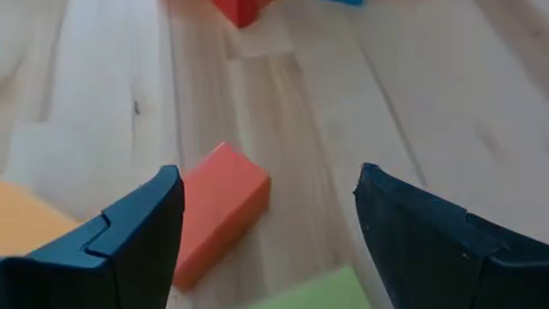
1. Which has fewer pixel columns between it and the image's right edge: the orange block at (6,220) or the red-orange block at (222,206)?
the red-orange block
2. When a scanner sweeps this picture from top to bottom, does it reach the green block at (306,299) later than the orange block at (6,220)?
yes
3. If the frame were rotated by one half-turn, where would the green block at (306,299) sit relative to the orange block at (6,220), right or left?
left
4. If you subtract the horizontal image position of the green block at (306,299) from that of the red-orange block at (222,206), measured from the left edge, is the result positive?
no
